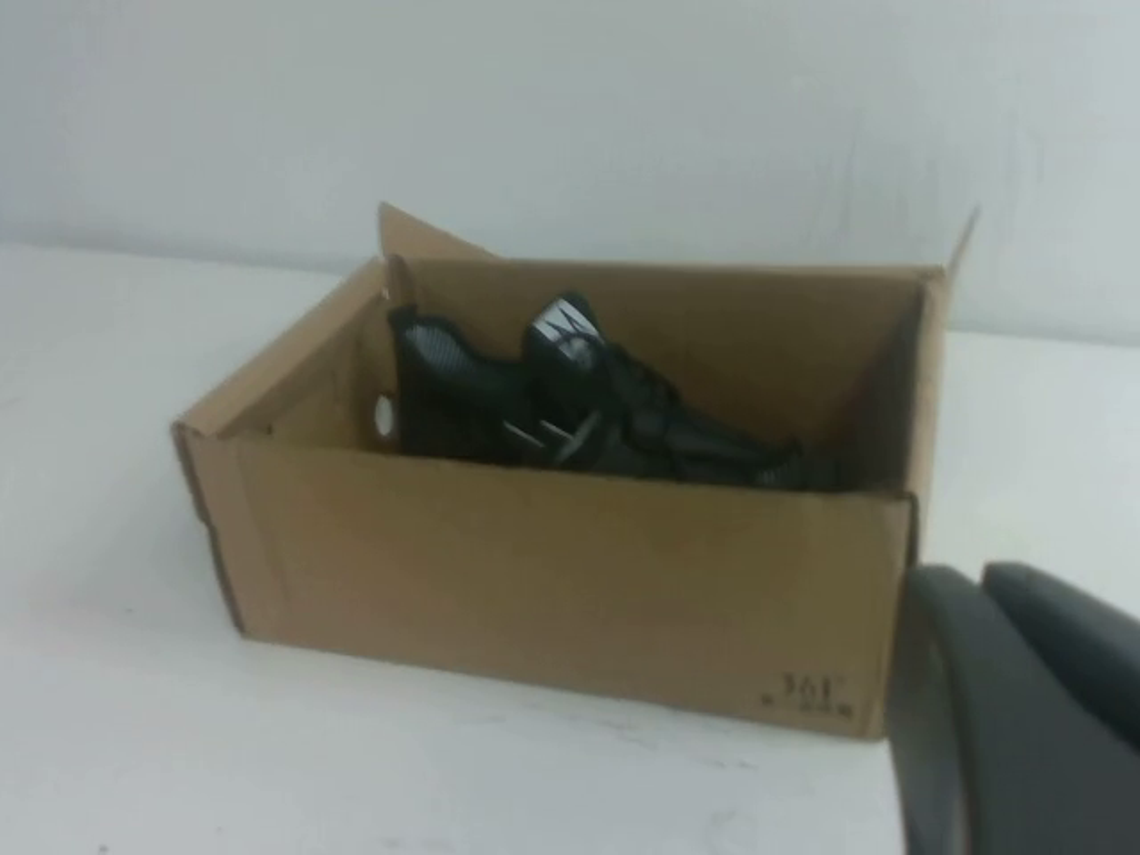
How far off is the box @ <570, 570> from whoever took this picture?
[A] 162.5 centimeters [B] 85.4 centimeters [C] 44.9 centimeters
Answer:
C
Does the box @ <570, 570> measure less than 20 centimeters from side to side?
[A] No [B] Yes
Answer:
A
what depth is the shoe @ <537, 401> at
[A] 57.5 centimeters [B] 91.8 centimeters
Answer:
A
